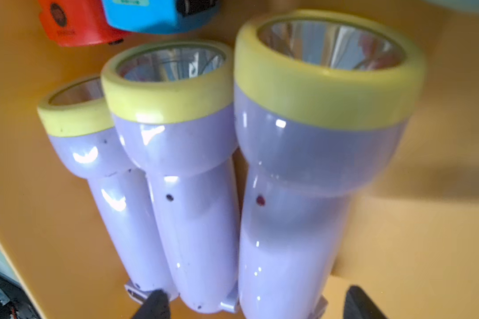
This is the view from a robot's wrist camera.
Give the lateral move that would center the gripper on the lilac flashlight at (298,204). Right: 1.3 centimetres.
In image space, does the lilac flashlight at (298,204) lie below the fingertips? No.
